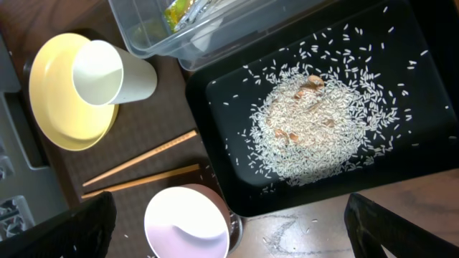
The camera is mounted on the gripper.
[INFO] the black tray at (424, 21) left or right of hand: Right
[INFO] the yellow plate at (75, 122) left or right of hand: Left
[INFO] the white bowl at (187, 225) left or right of hand: Left
